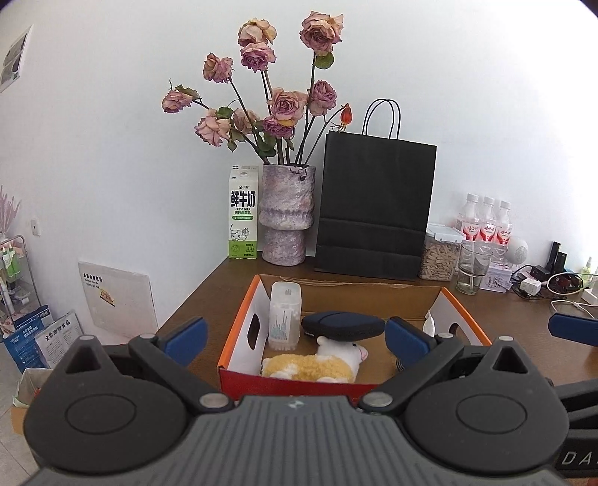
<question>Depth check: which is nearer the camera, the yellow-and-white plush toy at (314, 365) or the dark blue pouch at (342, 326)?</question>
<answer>Of the dark blue pouch at (342, 326) and the yellow-and-white plush toy at (314, 365), the one nearer the lens is the yellow-and-white plush toy.</answer>
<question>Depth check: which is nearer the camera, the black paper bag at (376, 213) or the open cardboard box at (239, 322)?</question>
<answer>Of the open cardboard box at (239, 322) and the black paper bag at (376, 213), the one nearer the lens is the open cardboard box.</answer>
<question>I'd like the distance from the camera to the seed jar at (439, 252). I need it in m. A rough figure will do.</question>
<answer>From the lens, the seed jar at (439, 252) is about 0.62m away.</answer>
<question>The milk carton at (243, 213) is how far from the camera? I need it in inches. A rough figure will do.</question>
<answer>The milk carton at (243, 213) sits 27in from the camera.</answer>
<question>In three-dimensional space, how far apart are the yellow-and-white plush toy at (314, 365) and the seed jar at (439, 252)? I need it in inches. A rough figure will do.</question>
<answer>The estimated distance from the seed jar at (439, 252) to the yellow-and-white plush toy at (314, 365) is 19in.</answer>
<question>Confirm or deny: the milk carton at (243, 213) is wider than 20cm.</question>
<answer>No.</answer>
